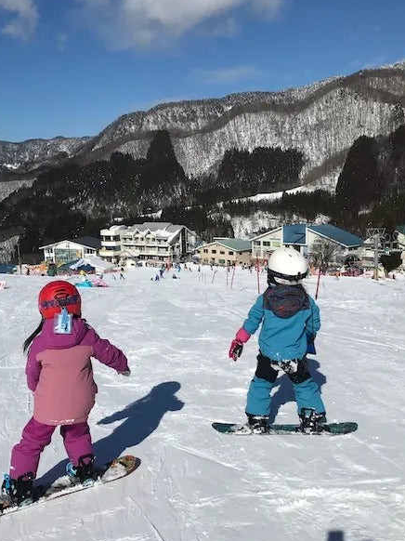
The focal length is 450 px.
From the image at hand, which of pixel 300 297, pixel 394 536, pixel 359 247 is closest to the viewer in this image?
pixel 394 536

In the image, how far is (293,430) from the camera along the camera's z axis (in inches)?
164

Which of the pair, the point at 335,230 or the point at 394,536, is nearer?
the point at 394,536

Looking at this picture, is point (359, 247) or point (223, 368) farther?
point (359, 247)

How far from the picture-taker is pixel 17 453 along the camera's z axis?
3.04 metres

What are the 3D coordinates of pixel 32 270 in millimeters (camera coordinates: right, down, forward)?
(-16234, 70, 41988)

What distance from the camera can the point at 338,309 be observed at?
1286 centimetres

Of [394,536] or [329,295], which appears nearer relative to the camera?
[394,536]

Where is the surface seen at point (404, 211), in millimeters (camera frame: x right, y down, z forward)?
(33456, -9693, 77274)

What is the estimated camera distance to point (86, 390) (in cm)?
306

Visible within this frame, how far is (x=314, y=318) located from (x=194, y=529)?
2125 millimetres

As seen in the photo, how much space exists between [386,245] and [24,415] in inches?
2136

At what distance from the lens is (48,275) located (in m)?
29.4

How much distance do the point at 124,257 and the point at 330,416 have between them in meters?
70.5

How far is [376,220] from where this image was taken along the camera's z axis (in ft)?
221

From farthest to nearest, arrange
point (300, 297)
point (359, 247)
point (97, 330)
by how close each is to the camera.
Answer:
point (359, 247) → point (97, 330) → point (300, 297)

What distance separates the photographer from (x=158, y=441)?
401 centimetres

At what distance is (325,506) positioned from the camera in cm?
294

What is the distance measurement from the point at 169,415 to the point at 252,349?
12.1 feet

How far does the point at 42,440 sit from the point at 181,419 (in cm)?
181

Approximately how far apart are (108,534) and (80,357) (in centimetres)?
110

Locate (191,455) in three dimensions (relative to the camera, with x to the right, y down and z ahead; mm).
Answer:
(-91, 1548, 3722)

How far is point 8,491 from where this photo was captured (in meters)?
2.92
